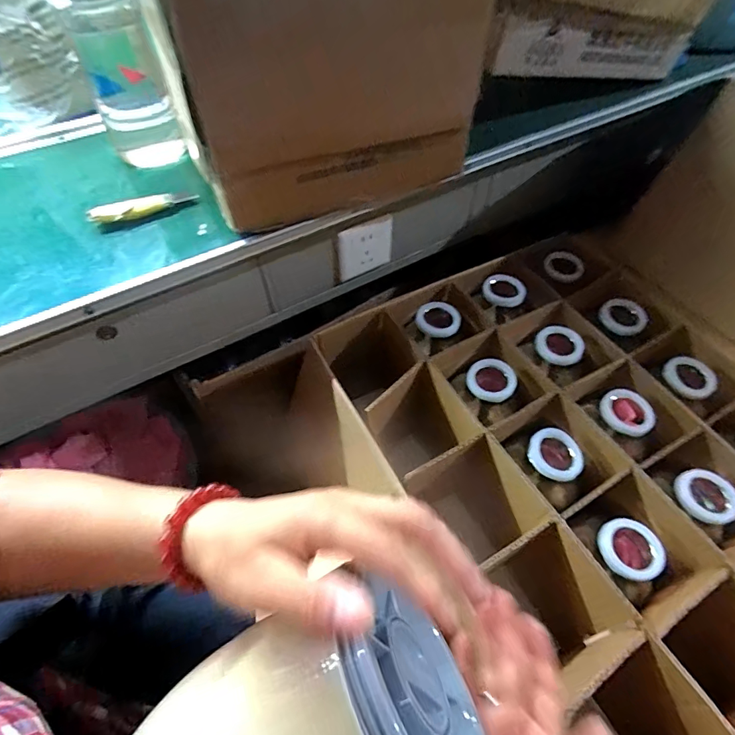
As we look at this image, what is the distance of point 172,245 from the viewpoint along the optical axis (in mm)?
477

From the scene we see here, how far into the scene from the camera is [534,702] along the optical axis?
280 millimetres

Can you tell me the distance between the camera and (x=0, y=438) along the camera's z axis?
505 millimetres

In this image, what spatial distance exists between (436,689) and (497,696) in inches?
3.38

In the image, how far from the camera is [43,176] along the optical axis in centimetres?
56.3

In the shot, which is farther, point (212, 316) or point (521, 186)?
point (521, 186)

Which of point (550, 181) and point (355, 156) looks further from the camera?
point (550, 181)

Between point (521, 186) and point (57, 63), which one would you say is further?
point (521, 186)

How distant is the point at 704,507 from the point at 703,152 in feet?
1.361

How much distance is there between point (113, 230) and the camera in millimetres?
491

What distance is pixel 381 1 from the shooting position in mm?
389

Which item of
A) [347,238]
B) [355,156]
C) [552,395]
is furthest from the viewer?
[347,238]

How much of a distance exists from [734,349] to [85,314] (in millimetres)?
758

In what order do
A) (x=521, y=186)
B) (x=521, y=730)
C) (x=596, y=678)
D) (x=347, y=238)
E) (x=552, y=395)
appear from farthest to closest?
(x=521, y=186) > (x=347, y=238) > (x=552, y=395) > (x=596, y=678) > (x=521, y=730)

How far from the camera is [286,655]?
0.236 meters

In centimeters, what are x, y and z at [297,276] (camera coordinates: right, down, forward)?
(-9.2, -11.9, 58.1)

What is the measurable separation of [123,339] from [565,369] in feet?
1.774

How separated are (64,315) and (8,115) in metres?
0.376

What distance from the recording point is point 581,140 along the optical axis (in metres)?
0.676

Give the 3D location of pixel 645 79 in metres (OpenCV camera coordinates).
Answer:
(0.433, -0.449, 0.691)

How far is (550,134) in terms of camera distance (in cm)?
63.1

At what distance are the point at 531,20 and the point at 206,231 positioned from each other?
0.440 metres

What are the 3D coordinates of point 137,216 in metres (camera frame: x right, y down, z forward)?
(-0.254, -0.167, 0.491)
